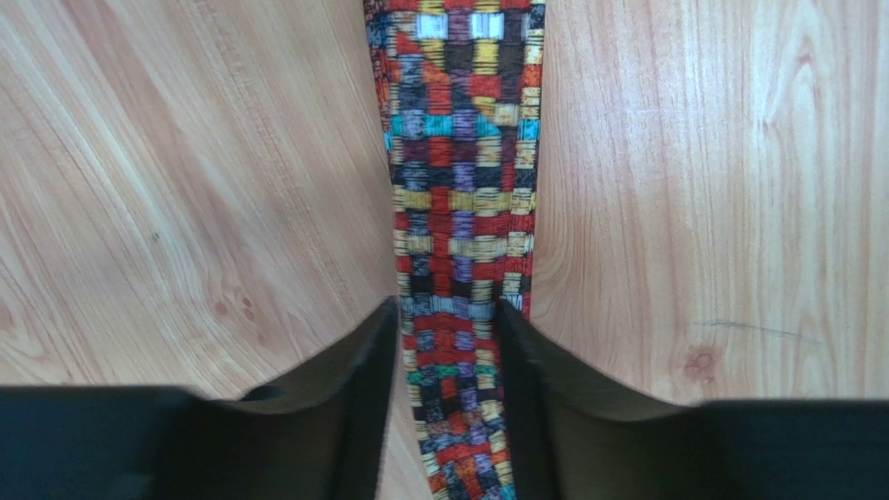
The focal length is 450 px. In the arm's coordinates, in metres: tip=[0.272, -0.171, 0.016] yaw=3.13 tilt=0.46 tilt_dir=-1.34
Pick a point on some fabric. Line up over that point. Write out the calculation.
Fabric: pixel (455, 47)
Going straight down, the gripper lands at: (448, 311)
Gap right in the image ≈ 0.002 m
Gap up in the image ≈ 0.079 m
Image right, in the arm's axes = (cos(yaw), sin(yaw)) = (cos(3.13), sin(3.13)) = (-1.000, 0.012)
Image up, in the arm's axes = (-sin(yaw), cos(yaw)) = (-0.012, -1.000)
Move = gap right × image right + gap up × image up = 0.002 × (-1.000, 0.012) + 0.079 × (-0.012, -1.000) = (-0.003, -0.079) m
New position = tip + move = (0.272, -0.171) + (-0.003, -0.079) = (0.269, -0.250) m
Length of the move = √((-0.003)² + (-0.079)²) = 0.079 m
Lined up before the move (within 0.02 m)? 0.079 ≥ 0.02, so no
